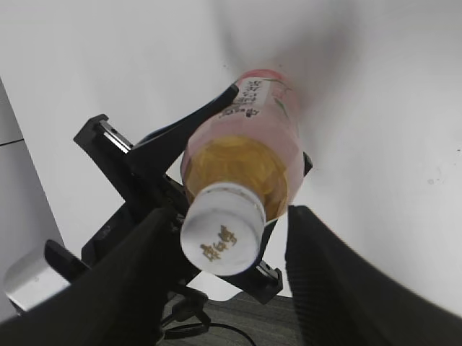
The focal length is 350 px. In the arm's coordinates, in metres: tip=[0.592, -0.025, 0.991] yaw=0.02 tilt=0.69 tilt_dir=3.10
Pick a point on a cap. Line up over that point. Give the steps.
Cap: at (221, 229)
Going straight down, the gripper lands at: (253, 217)
Offset right in the picture ≈ -0.008 m
Offset up in the picture ≈ -0.004 m
Picture right, in the arm's axes = (cos(yaw), sin(yaw)) = (cos(0.02), sin(0.02)) = (1.000, 0.020)
Picture up, in the arm's axes = (-sin(yaw), cos(yaw)) = (-0.020, 1.000)
Move = offset right × picture right + offset up × picture up = -0.008 × (1.000, 0.020) + (-0.004) × (-0.020, 1.000) = (-0.008, -0.004) m
Goal = tip + move = (0.592, -0.025) + (-0.008, -0.004) = (0.584, -0.029) m
Distance to move = √((-0.008)² + (-0.004)²) = 0.009 m
Already lined up (within 0.02 m)? 0.009 < 0.02, so yes
